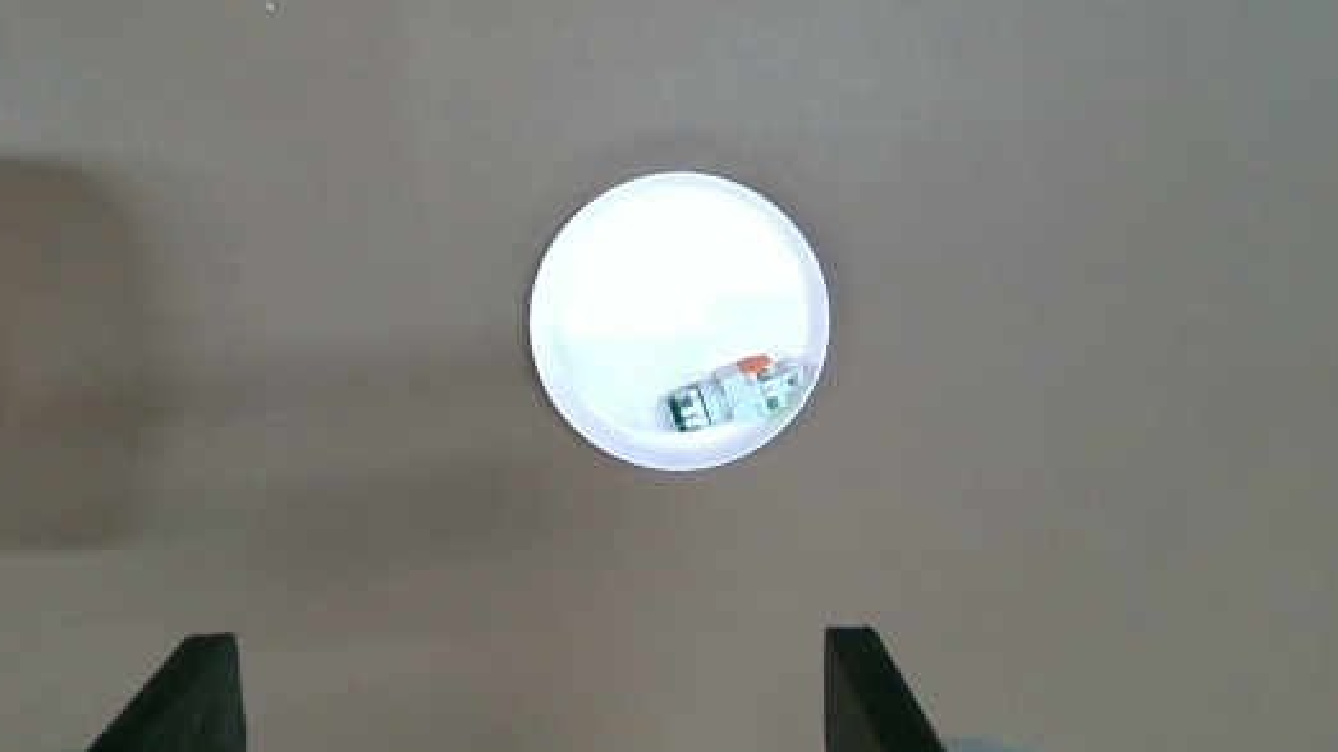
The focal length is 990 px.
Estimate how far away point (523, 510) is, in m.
0.64
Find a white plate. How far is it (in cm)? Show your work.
Position in the image: (681, 272)
Endpoints: (530, 322), (827, 322)
Apparent size = 827 − 530 = 297 px
Real size ≈ 18.5 cm
Distance = focal length × real size ÷ apparent size = 990 × 18.5 ÷ 297 = 61.7 cm
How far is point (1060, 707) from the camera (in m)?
0.65
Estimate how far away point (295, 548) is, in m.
0.65
